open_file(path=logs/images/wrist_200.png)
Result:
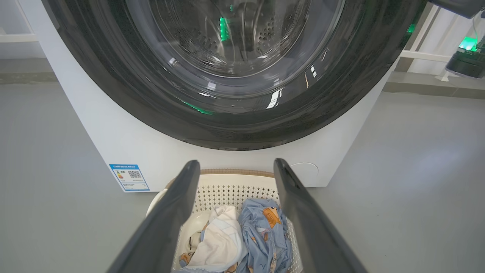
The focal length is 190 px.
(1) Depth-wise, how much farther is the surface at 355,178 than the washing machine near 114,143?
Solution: That's about 22.1 cm.
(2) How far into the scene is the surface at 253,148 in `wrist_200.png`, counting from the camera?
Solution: Looks like 36.2 cm.
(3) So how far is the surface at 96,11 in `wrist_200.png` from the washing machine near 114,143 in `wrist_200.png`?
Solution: About 24.9 cm, straight-line.
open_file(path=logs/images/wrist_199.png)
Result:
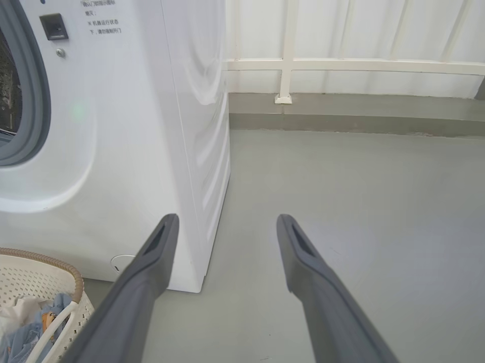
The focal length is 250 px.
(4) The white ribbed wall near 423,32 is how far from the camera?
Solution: The camera is 89.5 cm from the white ribbed wall near 423,32.
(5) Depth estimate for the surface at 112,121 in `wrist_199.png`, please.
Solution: 24.3 cm.
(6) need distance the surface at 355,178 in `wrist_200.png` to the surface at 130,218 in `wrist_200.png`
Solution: Roughly 66.1 cm in a straight line.
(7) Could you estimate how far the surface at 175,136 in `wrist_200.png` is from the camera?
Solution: Estimated at 34.1 cm.
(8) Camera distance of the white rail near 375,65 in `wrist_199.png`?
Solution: The camera is 94.1 cm from the white rail near 375,65 in `wrist_199.png`.
